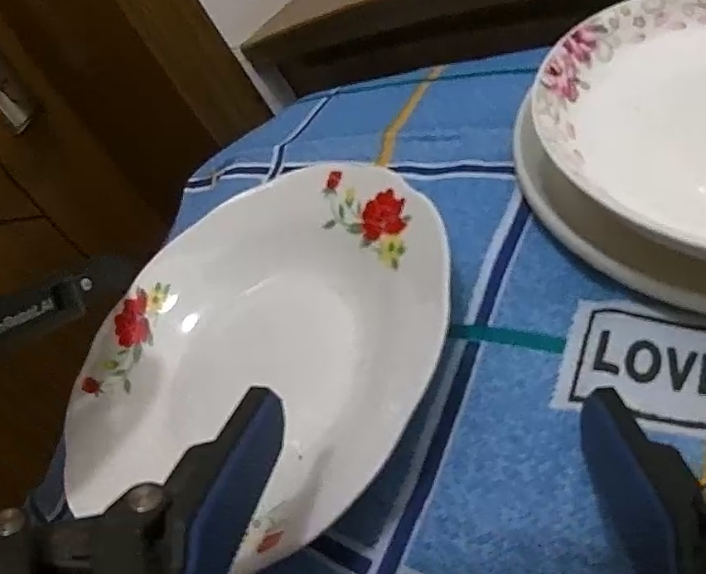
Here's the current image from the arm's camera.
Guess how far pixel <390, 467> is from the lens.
Somewhere near 14.3 cm.
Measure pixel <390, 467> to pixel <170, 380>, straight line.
Around 12.0 cm.
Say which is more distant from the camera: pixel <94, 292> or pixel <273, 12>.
The more distant is pixel <273, 12>.
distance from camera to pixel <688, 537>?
Around 5.8 cm.
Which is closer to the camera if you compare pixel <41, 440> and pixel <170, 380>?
I'd say pixel <170, 380>.
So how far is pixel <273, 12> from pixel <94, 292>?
Around 35.6 cm.
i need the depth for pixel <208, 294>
23.6 cm from the camera.
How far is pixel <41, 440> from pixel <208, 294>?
The distance is about 39.1 cm.
